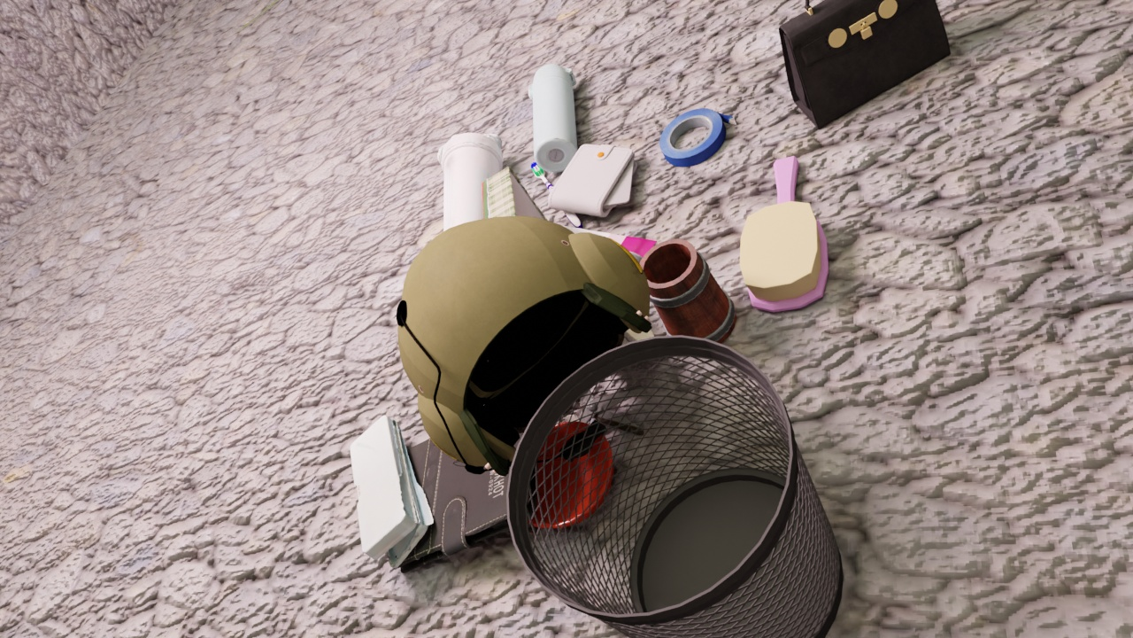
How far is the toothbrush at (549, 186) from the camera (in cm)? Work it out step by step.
Edge pixels: (531, 162), (581, 228)
Actual size parallel to the image plane ≈ 11.9 cm
Apparent size = √((581 − 531)² + (228 − 162)²) = 83 px
Focal length ≈ 810 px
Distance from the camera = focal length × actual size ÷ apparent size = 810 × 11.9 ÷ 83 = 116.1 cm
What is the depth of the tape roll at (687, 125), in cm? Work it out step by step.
Edge pixels: (660, 137), (725, 137)
Actual size parallel to the image plane ≈ 8.9 cm
Apparent size = 725 − 660 = 65 px
Distance from the camera = focal length × actual size ÷ apparent size = 810 × 8.9 ÷ 65 = 110.9 cm
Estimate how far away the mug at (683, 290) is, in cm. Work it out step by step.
Edge pixels: (656, 245), (720, 342)
Actual size parallel to the image plane ≈ 12.9 cm
Apparent size = √((720 − 656)² + (342 − 245)²) = 116 px
Distance from the camera = focal length × actual size ÷ apparent size = 810 × 12.9 ÷ 116 = 90.1 cm
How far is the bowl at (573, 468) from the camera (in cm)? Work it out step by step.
Edge pixels: (570, 421), (570, 527)
Actual size parallel to the image plane ≈ 11.2 cm
Apparent size = 527 − 421 = 106 px
Distance from the camera = focal length × actual size ÷ apparent size = 810 × 11.2 ÷ 106 = 85.6 cm
